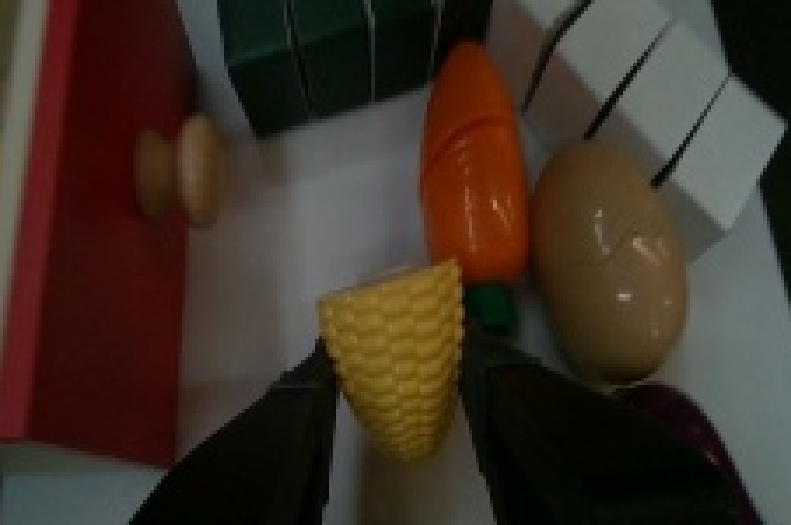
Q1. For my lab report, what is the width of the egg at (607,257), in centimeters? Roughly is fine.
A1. 4 centimeters

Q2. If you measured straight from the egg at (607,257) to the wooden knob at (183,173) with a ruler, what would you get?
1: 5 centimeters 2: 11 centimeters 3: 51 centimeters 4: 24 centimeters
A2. 2

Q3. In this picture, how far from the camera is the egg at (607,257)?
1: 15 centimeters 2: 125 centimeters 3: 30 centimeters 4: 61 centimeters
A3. 1

